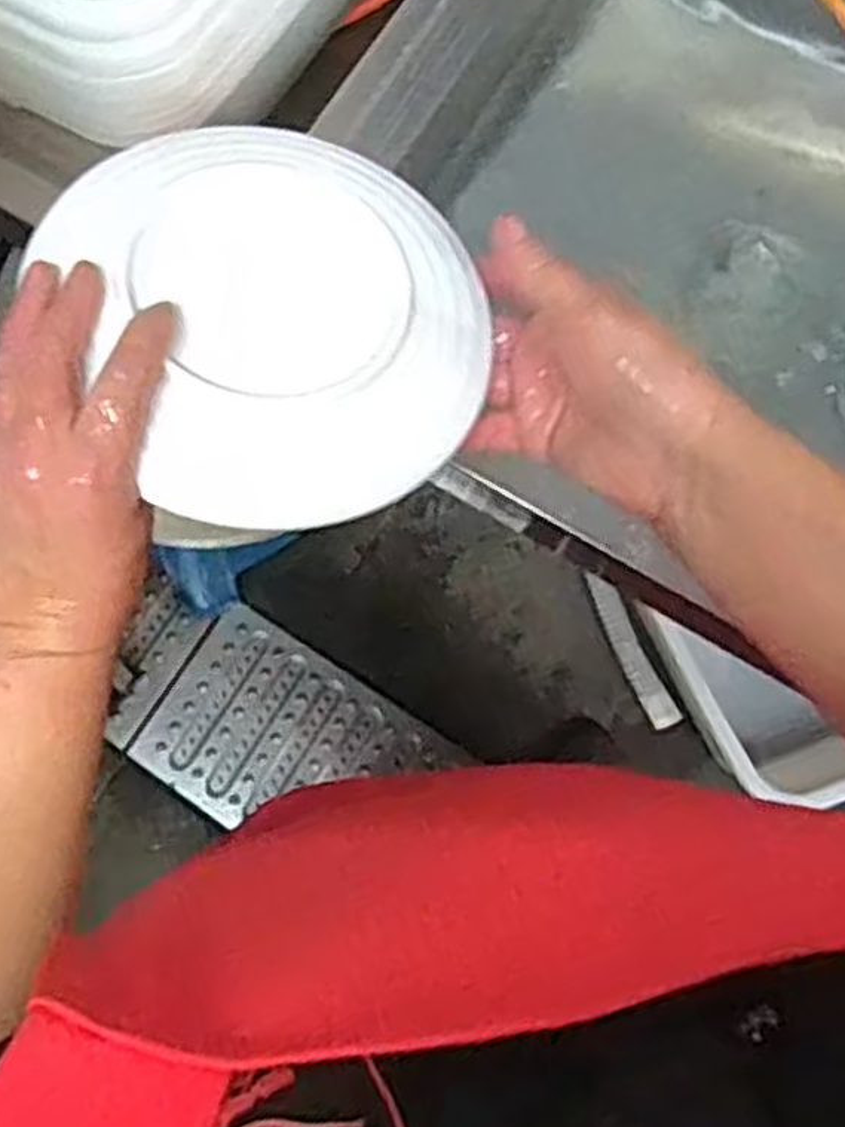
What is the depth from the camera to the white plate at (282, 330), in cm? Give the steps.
Edges: (20, 267), (477, 270)
Physical size across the view ≈ 19.5 cm
Size in pixels = √((477 - 20)² + (270 - 267)²) = 457 px
Focal length ≈ 1040 px
Depth = focal length · physical size / size in pixels = 1040 · 19.5 / 457 = 44.4 cm
